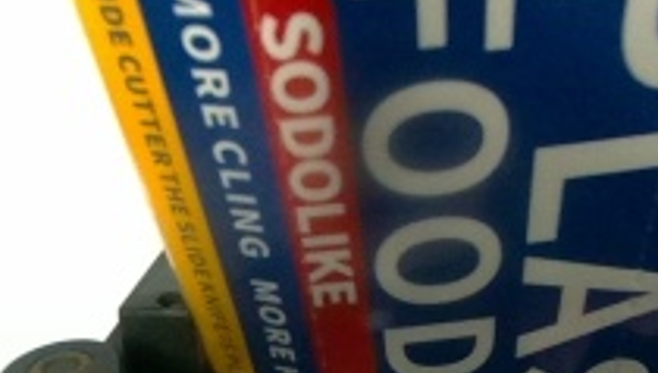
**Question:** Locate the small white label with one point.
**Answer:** I don't see any small white label in this image.

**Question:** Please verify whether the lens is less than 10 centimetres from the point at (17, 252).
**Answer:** No.

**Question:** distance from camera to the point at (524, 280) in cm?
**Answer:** 6.3 centimetres.

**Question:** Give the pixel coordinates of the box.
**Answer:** (524, 152)

